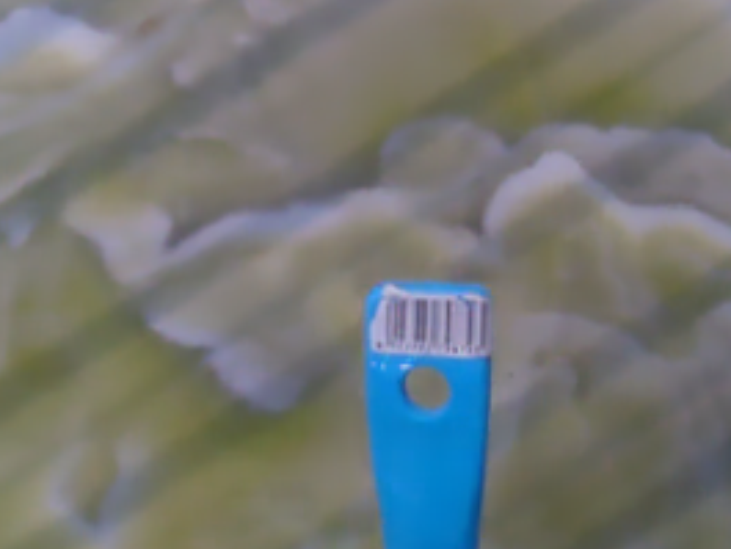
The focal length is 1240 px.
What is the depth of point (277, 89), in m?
0.34
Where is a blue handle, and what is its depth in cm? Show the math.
Location: (426, 315)
Opposite edges: (373, 459), (484, 459)
Span in pixels = 484 - 373 = 111 px
Real span ≈ 1.4 cm
Depth = focal length × real span / span in pixels = 1240 × 1.4 / 111 = 15.6 cm
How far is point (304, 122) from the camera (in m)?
0.34
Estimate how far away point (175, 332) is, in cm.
33.8
